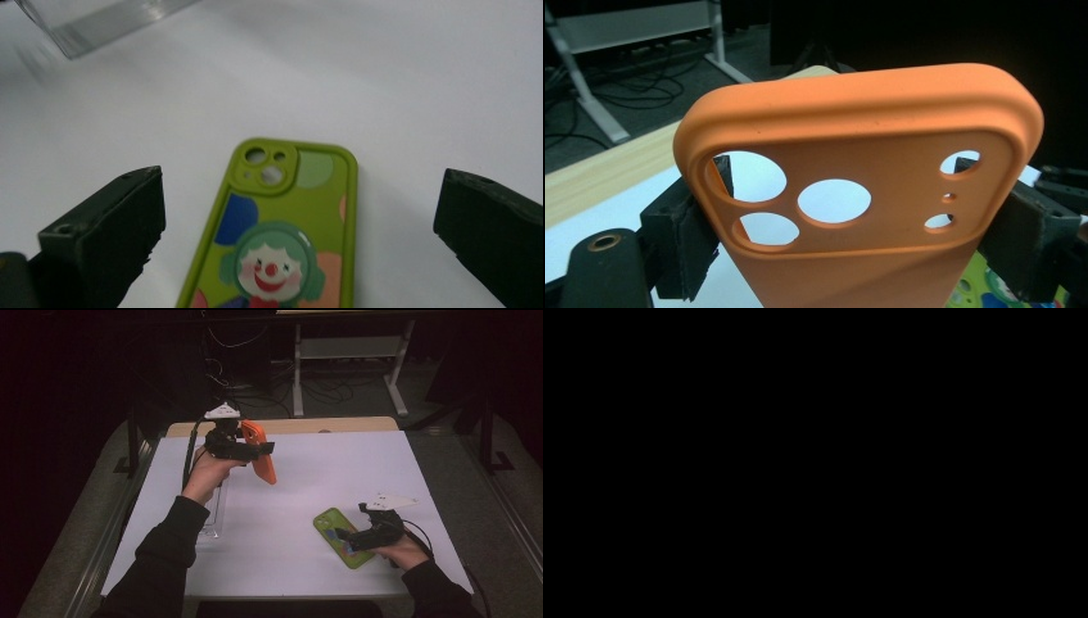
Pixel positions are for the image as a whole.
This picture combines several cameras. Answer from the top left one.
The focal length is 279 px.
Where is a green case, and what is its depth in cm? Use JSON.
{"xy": [282, 231], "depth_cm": 13.8}
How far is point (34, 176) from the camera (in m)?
0.195
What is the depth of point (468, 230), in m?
0.077
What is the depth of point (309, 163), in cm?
16.3
